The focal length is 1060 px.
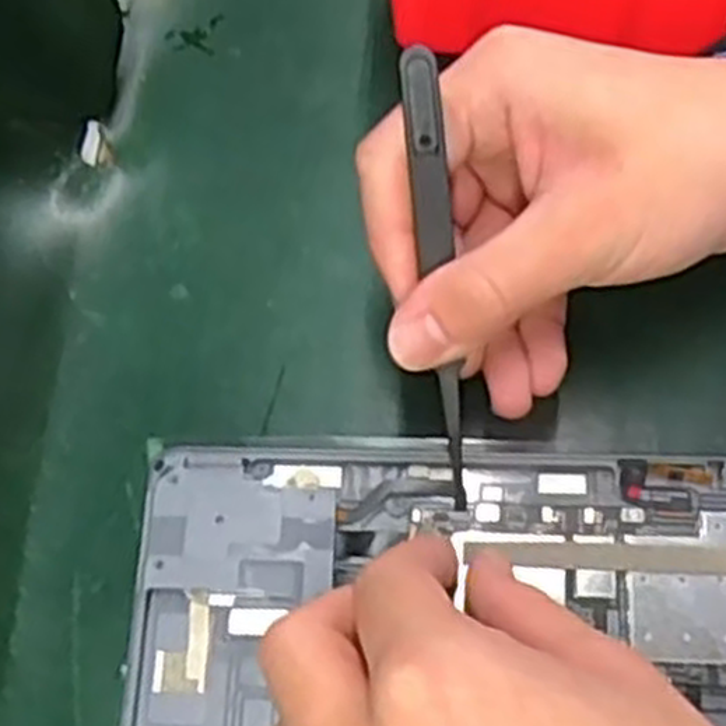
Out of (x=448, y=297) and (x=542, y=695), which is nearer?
(x=542, y=695)

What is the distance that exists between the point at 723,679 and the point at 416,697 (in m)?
0.11

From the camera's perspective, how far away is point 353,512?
284 millimetres

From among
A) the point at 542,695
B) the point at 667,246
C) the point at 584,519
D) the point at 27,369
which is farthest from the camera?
the point at 27,369

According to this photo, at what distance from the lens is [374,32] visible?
14.23 inches

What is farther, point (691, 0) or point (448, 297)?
point (691, 0)

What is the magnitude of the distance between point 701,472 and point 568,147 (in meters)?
0.09

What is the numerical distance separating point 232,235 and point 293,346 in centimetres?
4.4

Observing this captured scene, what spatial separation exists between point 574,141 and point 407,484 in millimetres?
100

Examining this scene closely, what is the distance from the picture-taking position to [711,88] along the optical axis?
0.25 meters

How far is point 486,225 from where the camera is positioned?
0.960 ft

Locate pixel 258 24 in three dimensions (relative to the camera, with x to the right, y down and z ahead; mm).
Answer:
(-36, -117, 367)

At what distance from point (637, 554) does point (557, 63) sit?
0.419ft

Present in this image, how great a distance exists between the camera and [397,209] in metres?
0.27

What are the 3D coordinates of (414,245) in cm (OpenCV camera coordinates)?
(1.4, -3.0, 26.9)

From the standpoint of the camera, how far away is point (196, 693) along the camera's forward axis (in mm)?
275

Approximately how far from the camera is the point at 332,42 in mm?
362

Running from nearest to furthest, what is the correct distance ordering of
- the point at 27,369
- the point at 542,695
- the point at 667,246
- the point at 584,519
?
1. the point at 542,695
2. the point at 667,246
3. the point at 584,519
4. the point at 27,369

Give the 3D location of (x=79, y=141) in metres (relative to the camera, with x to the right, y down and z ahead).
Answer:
(-0.091, -0.072, 0.349)

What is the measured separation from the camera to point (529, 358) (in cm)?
27.6

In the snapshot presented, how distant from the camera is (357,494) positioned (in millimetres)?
285

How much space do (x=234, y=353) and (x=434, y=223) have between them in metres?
0.09

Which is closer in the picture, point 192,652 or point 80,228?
point 192,652
